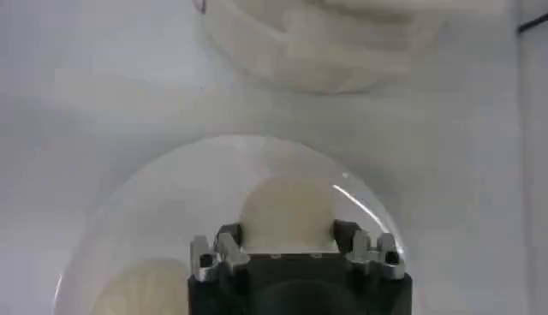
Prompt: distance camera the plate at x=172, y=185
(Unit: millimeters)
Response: Approx. 254 millimetres

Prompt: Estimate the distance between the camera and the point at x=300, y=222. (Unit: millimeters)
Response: Approx. 197 millimetres

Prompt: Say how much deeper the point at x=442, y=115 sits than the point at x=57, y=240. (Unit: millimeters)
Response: Approx. 60 millimetres

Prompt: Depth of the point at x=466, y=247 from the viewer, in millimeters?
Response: Approx. 285 millimetres

